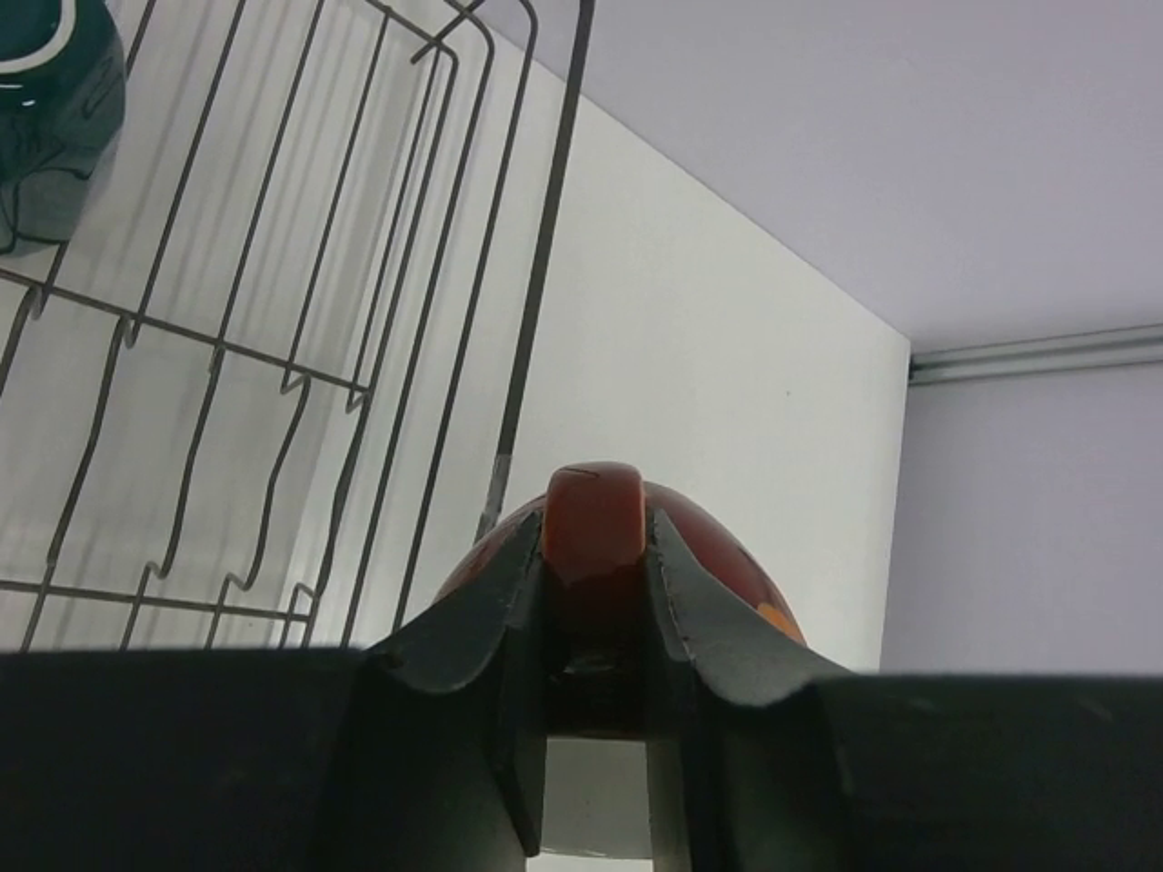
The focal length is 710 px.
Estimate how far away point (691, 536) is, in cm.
13.7
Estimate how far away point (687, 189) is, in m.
0.531
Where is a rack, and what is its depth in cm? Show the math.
Pixel: (175, 335)
Endpoints: (11, 325), (473, 325)
Size in the image = 473 − 11 = 462 px
Actual size ≈ 20.7 cm
Depth = focal length × actual size ÷ size in the image = 710 × 20.7 ÷ 462 = 31.8 cm
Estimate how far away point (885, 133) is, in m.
0.449
